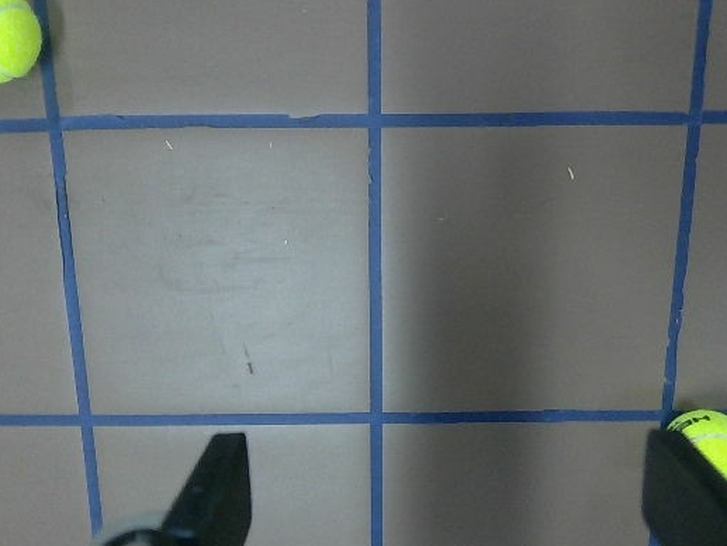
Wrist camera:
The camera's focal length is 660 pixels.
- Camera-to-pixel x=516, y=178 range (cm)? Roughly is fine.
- 50 centimetres
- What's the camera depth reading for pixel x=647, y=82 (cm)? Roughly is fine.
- 48 centimetres
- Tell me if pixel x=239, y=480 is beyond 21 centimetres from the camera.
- No
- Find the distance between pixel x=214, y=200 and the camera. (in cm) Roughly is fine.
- 51 centimetres
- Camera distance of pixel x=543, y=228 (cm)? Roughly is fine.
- 50 centimetres
